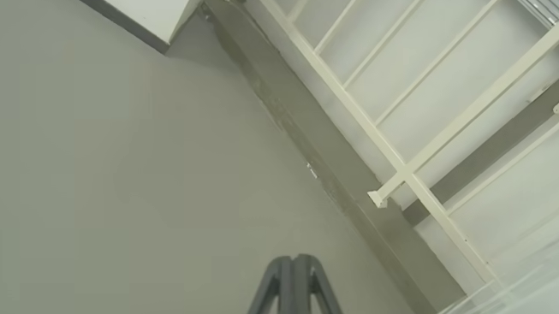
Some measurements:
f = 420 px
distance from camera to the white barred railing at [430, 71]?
1179mm
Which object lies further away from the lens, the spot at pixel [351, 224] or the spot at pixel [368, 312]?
the spot at pixel [351, 224]
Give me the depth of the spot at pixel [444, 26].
1155mm
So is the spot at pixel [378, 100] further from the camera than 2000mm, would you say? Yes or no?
no
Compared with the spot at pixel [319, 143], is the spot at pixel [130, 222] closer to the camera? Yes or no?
yes
